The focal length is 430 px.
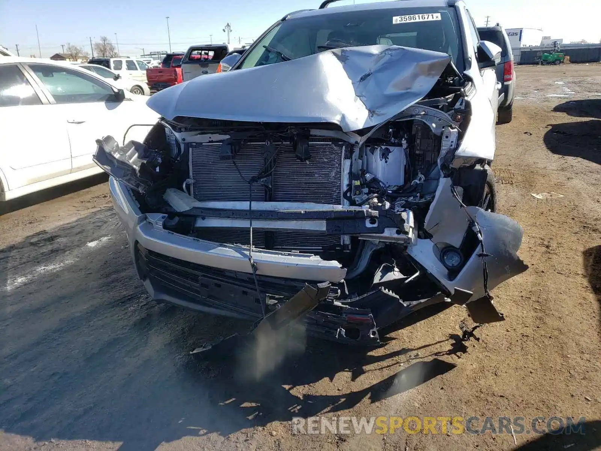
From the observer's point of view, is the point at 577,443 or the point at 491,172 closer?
the point at 577,443

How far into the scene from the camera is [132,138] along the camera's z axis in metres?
6.77

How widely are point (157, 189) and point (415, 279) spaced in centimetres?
180

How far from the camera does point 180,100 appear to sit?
2.78 meters

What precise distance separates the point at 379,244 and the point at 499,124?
333 inches

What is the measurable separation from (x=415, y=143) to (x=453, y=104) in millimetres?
461

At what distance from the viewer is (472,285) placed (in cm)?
238

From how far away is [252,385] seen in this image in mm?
2578

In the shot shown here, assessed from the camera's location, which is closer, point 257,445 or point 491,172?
point 257,445

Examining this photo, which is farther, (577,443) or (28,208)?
(28,208)

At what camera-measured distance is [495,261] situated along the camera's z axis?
2391mm

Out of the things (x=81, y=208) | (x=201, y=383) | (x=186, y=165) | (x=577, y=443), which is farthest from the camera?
(x=81, y=208)

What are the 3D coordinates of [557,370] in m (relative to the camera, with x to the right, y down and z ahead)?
(1.55, 0.87, 2.57)

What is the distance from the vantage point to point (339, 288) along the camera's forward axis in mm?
2344

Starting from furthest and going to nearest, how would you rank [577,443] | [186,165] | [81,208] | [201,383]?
[81,208]
[186,165]
[201,383]
[577,443]

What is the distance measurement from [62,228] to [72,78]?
2331mm

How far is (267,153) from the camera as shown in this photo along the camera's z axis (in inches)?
109

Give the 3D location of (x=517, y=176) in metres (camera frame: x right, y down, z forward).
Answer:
(3.17, -0.71, 6.24)

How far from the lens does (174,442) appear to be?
2.19m

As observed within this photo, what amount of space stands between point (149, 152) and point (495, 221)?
236cm

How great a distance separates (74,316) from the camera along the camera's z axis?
3271mm

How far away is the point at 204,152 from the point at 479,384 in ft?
7.49

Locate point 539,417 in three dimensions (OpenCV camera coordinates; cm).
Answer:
(126, 101, 225)
